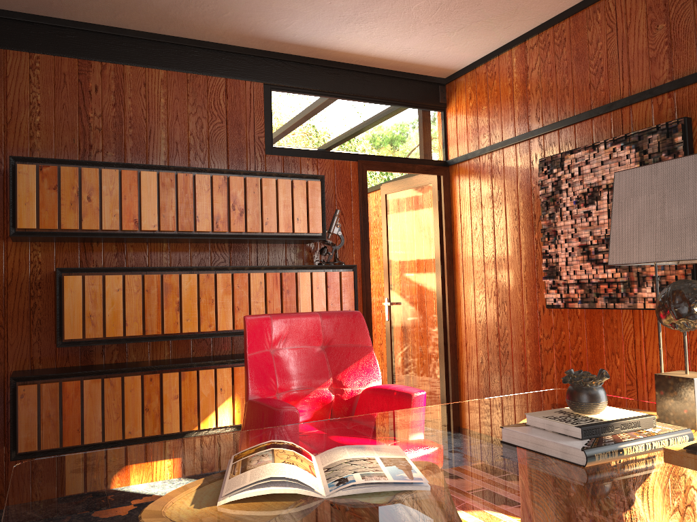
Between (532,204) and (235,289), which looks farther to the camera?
(532,204)

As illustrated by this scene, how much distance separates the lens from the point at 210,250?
142 inches

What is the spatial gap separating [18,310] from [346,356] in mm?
1776

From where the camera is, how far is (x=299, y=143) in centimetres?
392

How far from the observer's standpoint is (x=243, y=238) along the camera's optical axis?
11.1 feet

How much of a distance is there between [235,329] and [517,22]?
94.2 inches

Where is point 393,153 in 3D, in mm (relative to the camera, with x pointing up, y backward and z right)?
(756, -4230, 317)

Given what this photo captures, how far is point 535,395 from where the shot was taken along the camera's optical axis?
223cm

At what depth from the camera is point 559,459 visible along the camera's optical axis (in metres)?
1.40

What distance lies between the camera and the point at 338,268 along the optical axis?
364 centimetres

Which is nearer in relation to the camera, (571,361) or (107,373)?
(107,373)

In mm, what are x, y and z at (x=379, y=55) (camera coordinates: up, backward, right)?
(1344, -3940, 202)

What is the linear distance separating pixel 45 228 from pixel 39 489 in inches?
75.9

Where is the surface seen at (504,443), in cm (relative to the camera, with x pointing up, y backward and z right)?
(-47, -156, 40)

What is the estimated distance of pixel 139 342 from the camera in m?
3.38

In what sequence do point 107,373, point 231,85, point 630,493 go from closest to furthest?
point 630,493
point 107,373
point 231,85

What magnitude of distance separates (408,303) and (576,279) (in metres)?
1.64

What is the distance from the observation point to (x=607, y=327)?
3161 millimetres

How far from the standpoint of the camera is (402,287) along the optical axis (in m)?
4.75

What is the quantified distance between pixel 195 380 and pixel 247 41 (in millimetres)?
2029

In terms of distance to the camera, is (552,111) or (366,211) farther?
(366,211)

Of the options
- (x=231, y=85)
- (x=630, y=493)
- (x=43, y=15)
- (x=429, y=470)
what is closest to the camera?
(x=630, y=493)

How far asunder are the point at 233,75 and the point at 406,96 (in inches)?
49.3
